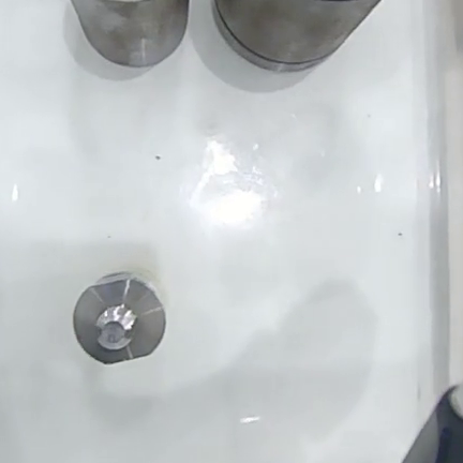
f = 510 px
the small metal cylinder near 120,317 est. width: 25 mm
